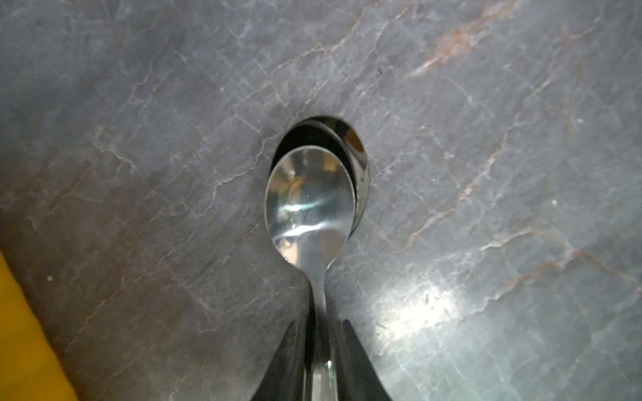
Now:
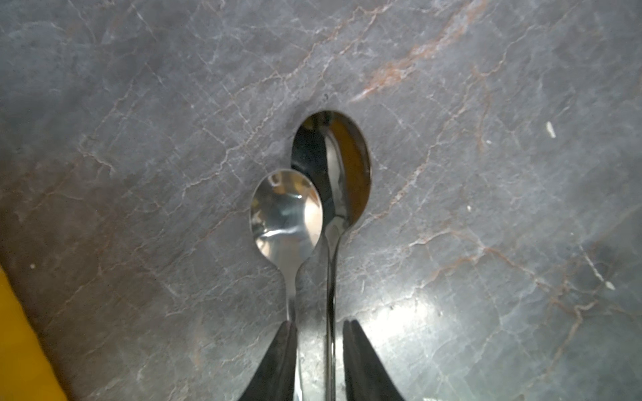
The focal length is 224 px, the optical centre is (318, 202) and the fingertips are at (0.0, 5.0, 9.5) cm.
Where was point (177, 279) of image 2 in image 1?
[209, 292]
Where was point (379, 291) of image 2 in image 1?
[445, 303]
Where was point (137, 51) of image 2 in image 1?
[156, 26]
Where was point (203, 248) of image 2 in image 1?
[238, 255]
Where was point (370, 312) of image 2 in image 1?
[434, 328]
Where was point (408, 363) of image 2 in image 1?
[480, 388]
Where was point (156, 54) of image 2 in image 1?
[179, 29]
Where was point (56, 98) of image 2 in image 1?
[68, 85]
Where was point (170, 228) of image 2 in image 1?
[200, 233]
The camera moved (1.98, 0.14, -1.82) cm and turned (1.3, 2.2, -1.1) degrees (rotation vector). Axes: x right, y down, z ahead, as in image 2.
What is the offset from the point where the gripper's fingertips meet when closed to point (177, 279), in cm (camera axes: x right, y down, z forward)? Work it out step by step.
Match in image 1: (209, 292)
Lens distortion: small
With the camera's turn undone = (209, 292) rotated by (-1.3, -2.2, 1.1) degrees = (195, 298)
Parallax in y = 298 − 279 = 19 px
Pixels from centre = 298 − 202 = 96 px
Depth = (focal length × move down − pixels from centre × move ahead) ÷ parallax = (224 × 0.14 − 96 × (-1.82)) ÷ 19 = (31.36 − (-174.72)) ÷ 19 = 206.08 ÷ 19 = 10.8 cm
Right of the camera ≈ -6.8 cm
Down from the camera ≈ 3.5 cm
From the fingertips = (right, down, depth) − fingertips = (-6.8, 3.5, 10.8) − (0.0, 5.0, 9.5) = (-6.8, -1.5, 1.3) cm
If I closed now, would that point be between the fingertips? no
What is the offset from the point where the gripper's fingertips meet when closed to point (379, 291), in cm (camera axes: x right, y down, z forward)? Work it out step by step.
Match in image 1: (445, 303)
Lens distortion: small
With the camera's turn undone = (445, 303) rotated by (-1.3, -2.2, 1.1) degrees = (433, 309)
Parallax in x = 433 − 379 = 54 px
Pixels from centre = 433 − 318 = 115 px
Depth = (focal length × move right − pixels from centre × move ahead) ÷ parallax = (224 × 1.98 − 115 × (-1.82)) ÷ 54 = (443.52 − (-209.3)) ÷ 54 = 652.82 ÷ 54 = 12.1 cm
Right of the camera ≈ 3.3 cm
Down from the camera ≈ 4.5 cm
From the fingertips = (right, down, depth) − fingertips = (3.3, 4.5, 12.1) − (0.0, 5.0, 9.5) = (3.3, -0.5, 2.6) cm
If I closed now, would that point be between the fingertips? no
